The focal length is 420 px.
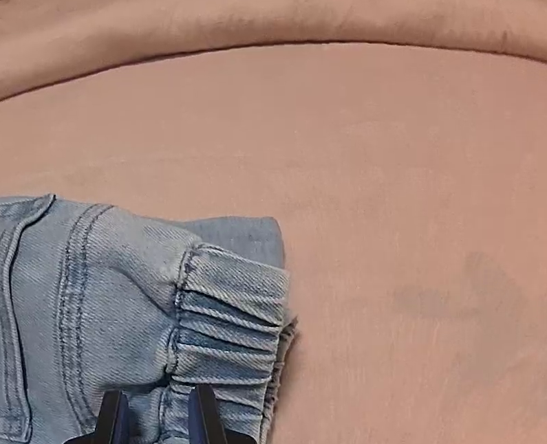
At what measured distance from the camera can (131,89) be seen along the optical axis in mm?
467

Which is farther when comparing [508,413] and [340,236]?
[340,236]

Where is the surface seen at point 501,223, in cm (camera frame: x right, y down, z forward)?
(14.3, -0.5, 23.8)

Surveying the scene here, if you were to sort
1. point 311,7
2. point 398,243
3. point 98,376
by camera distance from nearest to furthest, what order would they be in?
point 98,376
point 398,243
point 311,7

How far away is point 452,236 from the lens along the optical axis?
22.7 cm

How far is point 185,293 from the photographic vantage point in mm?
128

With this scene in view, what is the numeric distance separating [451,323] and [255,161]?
0.584 feet

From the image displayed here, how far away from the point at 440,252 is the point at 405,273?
2.8 centimetres

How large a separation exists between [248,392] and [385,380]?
6.0 cm

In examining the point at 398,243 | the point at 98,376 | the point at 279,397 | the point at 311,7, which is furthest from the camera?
the point at 311,7

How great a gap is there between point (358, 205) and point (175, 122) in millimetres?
201

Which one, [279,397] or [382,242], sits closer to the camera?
[279,397]

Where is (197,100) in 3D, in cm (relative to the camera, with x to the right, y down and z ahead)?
(-7.1, -12.3, 41.2)

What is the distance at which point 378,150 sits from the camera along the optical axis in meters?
0.308

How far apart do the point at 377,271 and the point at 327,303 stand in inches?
1.32

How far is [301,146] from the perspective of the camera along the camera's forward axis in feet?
1.041

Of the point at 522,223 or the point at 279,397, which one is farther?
the point at 522,223

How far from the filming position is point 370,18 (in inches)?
20.18

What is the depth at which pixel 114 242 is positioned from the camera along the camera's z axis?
131 millimetres

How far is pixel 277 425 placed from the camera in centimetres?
14.5

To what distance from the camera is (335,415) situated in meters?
0.147

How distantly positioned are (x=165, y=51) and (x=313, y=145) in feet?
1.077

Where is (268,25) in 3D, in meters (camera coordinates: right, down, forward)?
(0.008, -0.257, 0.520)
